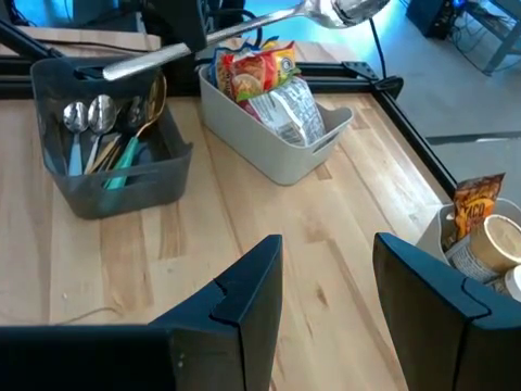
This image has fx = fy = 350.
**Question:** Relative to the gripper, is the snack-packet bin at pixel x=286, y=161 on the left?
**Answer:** Yes

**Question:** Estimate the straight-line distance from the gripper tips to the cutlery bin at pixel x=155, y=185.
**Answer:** Approximately 323 millimetres

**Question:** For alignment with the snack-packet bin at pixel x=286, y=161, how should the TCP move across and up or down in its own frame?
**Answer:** Left: 31 millimetres / down: 64 millimetres

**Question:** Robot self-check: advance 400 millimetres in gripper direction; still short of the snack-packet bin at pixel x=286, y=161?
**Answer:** No

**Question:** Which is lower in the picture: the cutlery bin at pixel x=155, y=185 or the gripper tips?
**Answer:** The gripper tips

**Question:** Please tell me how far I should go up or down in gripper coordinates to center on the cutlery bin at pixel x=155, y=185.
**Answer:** Down: 71 millimetres

